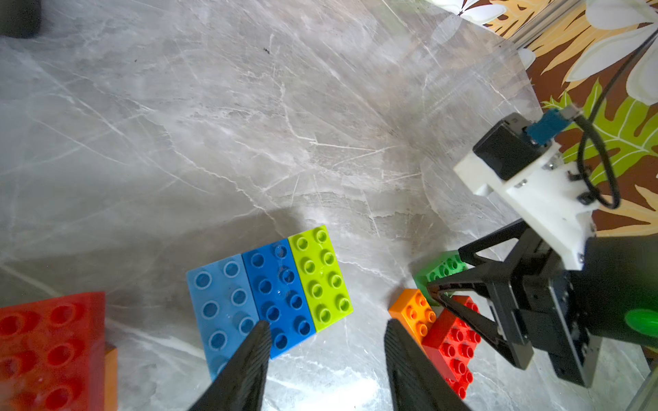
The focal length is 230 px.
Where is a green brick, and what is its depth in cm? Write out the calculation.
Pixel: (316, 261)
Edge pixels: (302, 284), (341, 272)
Size in pixels = sqrt((341 - 302)**2 + (284 - 272)**2) = 41 px
Physical size ~ 3.0 cm
Distance = focal length * physical size / size in pixels = 230 * 3.0 / 41 = 16.8 cm
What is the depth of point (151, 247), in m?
0.160
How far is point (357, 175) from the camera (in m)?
0.256
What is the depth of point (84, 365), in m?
0.107
